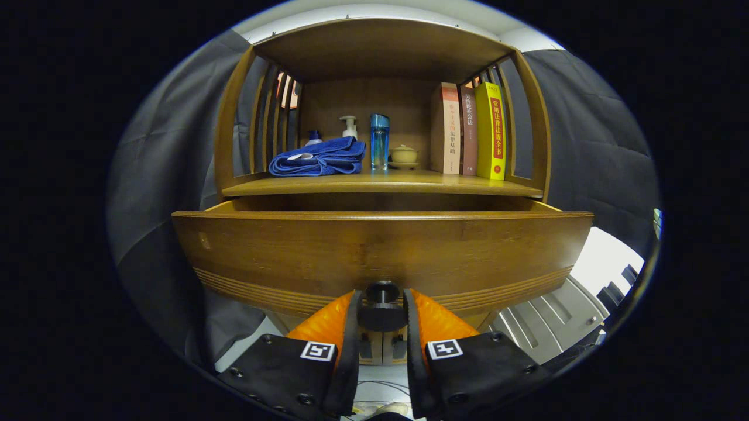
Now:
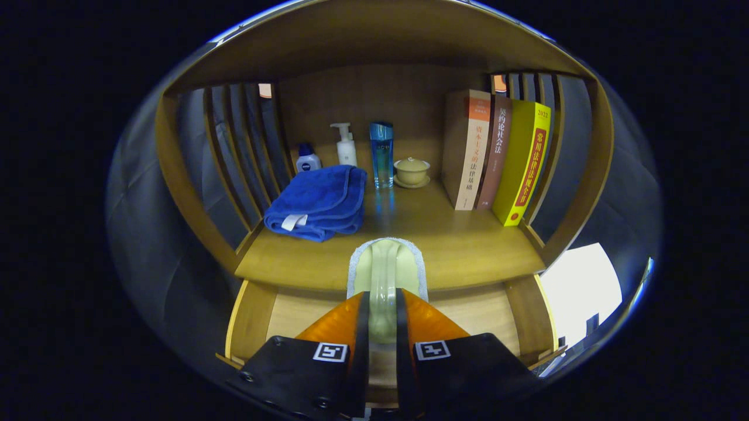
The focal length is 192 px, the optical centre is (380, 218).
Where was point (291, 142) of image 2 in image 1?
[304, 131]
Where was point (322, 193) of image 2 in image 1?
[328, 145]
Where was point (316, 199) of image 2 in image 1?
[322, 147]
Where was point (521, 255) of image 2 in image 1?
[512, 187]
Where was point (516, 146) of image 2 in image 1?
[482, 116]
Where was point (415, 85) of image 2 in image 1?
[406, 94]
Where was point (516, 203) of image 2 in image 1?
[494, 156]
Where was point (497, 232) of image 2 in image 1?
[485, 181]
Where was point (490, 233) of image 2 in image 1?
[478, 181]
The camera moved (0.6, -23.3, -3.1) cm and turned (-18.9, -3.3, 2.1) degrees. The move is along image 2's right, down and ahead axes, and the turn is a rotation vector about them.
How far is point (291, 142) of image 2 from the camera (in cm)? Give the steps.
In image 1: (304, 131)
Lens distortion: too large to triangulate
Estimated depth ~ 44.1 cm
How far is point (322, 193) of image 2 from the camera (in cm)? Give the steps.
In image 1: (328, 145)
Lens distortion: too large to triangulate
Estimated depth ~ 32.4 cm
